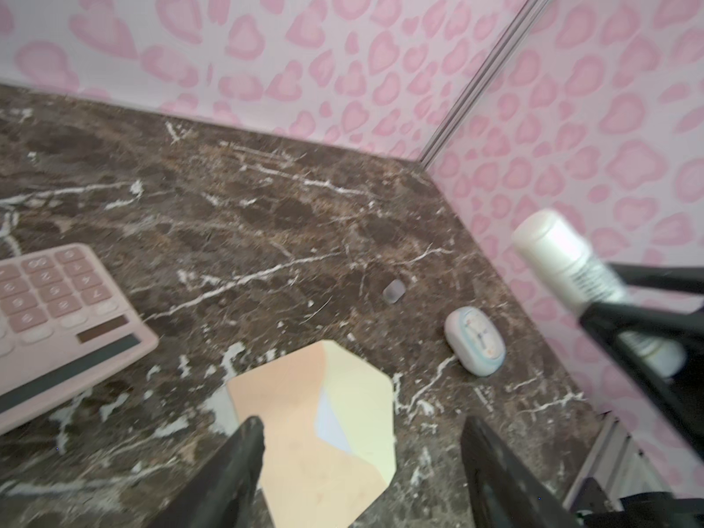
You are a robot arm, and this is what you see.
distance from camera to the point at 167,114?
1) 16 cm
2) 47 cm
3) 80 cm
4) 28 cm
2) 47 cm
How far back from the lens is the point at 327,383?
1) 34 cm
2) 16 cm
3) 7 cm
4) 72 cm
1) 34 cm
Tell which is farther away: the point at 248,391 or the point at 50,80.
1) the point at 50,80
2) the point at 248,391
1) the point at 50,80
